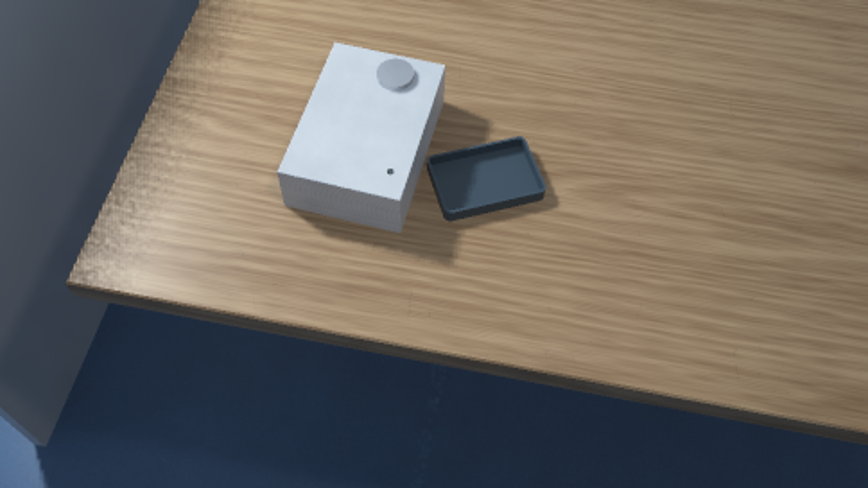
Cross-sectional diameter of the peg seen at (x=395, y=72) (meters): 0.039
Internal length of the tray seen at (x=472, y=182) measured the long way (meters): 0.102
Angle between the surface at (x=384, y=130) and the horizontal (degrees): 0
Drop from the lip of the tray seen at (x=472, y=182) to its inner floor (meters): 0.013
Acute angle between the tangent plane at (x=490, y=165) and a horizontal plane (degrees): 0
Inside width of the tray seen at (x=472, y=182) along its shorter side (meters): 0.068
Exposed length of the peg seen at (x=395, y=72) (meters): 0.006
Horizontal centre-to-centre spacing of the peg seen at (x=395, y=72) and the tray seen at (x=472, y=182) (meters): 0.132
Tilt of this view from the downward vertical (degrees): 30
